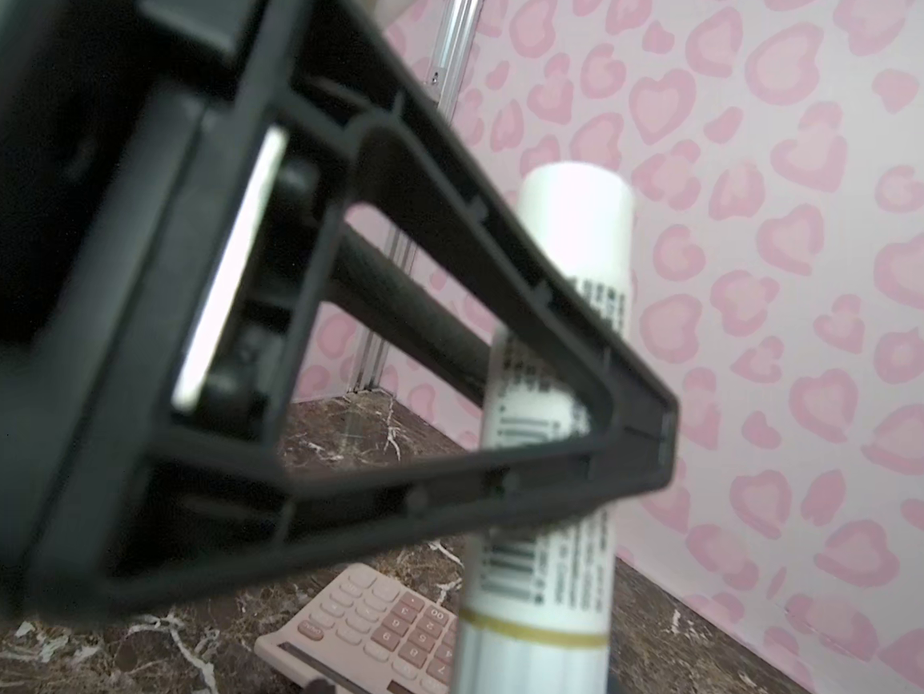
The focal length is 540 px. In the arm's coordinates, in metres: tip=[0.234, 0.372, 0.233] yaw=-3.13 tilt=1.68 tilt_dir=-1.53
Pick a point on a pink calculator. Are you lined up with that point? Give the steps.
Pink calculator: at (360, 628)
Where the gripper would land, going straight down: (454, 668)
Gap right in the image ≈ -0.003 m
Gap up in the image ≈ 0.217 m
Image right, in the arm's axes = (cos(yaw), sin(yaw)) = (cos(-3.13), sin(-3.13)) = (-1.000, -0.012)
Image up, in the arm's axes = (-sin(yaw), cos(yaw)) = (0.012, -1.000)
Move = gap right · image right + gap up · image up = -0.003 · (-1.000, -0.012) + 0.217 · (0.012, -1.000) = (0.006, -0.217) m
Goal = tip + move = (0.234, 0.372) + (0.006, -0.217) = (0.240, 0.155) m
Length of the move = √(0.006² + (-0.217)²) = 0.217 m
Lined up (within 0.02 m)? 0.217 ≥ 0.02, so no
